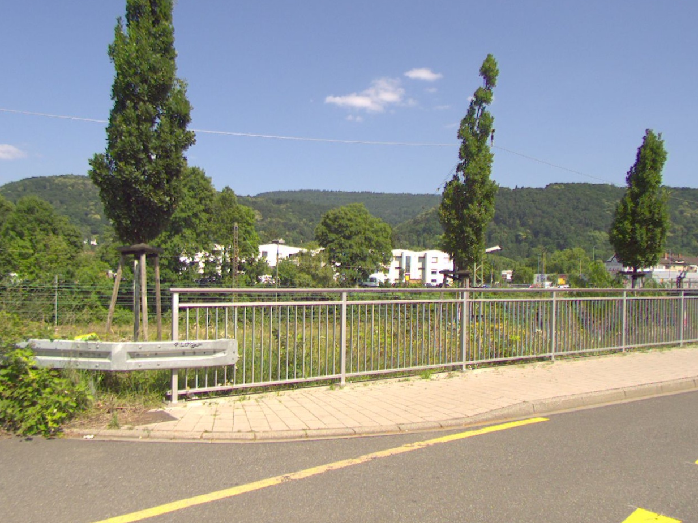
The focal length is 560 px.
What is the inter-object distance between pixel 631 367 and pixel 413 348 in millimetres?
3556

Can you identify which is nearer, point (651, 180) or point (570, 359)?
point (570, 359)

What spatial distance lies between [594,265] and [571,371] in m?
8.15

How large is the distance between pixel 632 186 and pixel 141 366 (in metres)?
15.2

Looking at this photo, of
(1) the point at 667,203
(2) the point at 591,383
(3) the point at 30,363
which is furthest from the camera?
(1) the point at 667,203

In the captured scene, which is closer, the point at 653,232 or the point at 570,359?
the point at 570,359

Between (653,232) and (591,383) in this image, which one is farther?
(653,232)

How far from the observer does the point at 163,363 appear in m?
6.11

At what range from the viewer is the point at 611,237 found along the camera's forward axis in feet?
55.7

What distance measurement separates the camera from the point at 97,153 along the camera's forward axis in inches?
312

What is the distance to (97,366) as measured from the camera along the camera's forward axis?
5772 millimetres

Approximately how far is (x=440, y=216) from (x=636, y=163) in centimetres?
820

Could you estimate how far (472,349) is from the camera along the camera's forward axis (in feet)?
31.6

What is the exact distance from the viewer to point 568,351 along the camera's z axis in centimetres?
1111

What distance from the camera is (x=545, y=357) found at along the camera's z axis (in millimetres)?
11094

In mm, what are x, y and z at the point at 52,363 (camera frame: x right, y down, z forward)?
(-3230, 1073, 5739)

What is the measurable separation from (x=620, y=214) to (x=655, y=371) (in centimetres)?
814

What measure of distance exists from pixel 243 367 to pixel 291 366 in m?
0.65

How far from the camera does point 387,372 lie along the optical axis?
873cm

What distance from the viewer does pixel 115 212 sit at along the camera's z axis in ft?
26.0

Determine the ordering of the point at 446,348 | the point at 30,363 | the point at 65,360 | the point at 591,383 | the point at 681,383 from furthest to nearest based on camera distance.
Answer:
the point at 446,348, the point at 681,383, the point at 591,383, the point at 65,360, the point at 30,363

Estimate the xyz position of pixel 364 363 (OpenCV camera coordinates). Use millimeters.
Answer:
(217, 1494, 8618)

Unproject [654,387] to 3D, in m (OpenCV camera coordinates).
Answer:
(4.29, 1.73, 8.62)
